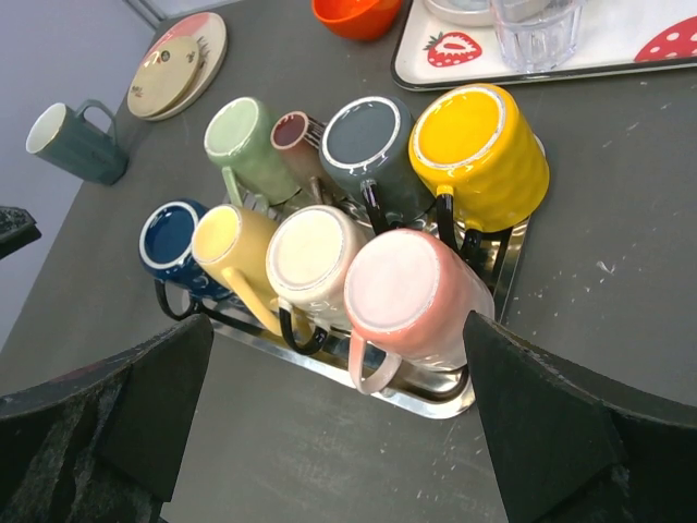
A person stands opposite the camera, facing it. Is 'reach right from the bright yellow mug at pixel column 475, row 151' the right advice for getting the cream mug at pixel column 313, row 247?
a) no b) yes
b
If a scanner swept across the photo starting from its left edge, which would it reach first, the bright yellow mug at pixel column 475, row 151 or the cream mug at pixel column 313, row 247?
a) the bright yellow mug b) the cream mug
b
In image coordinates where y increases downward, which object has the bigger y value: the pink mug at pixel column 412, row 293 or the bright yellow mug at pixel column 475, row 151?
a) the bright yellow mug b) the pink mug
b
